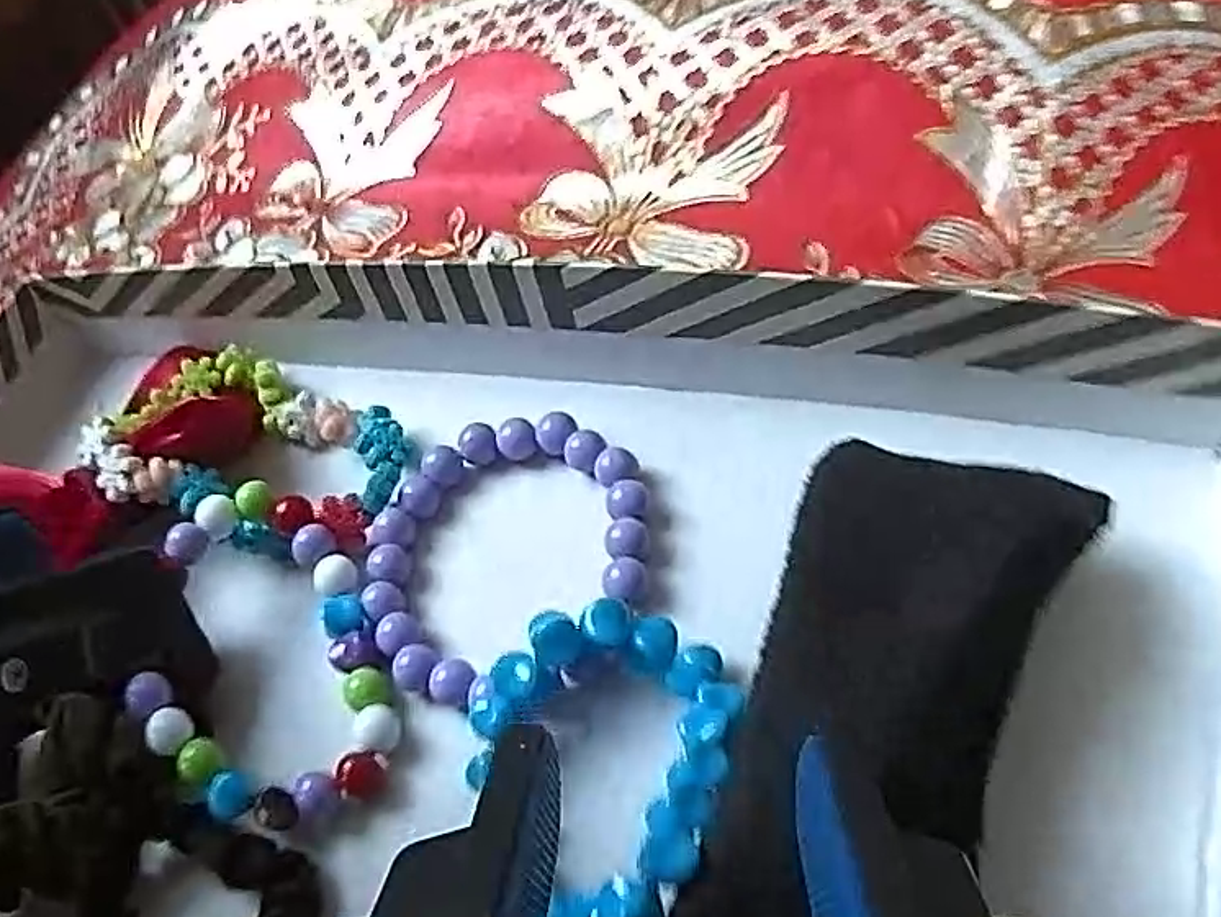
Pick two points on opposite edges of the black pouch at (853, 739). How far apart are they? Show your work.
Physical span ≈ 3.9 cm
Opposite edges: (749, 698), (984, 790)
Apparent span = sqrt((984 - 749)^2 + (790 - 698)^2) = 252 px
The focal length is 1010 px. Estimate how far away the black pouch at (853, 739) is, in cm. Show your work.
Depth = focal length * physical span / apparent span = 1010 * 3.9 / 252 = 15.6 cm
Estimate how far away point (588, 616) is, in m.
0.182
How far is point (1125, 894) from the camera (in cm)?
14.8
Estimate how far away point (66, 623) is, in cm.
13.2
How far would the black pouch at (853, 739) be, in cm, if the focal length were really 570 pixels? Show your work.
Depth = focal length * physical span / apparent span = 570 * 3.9 / 252 = 8.8 cm
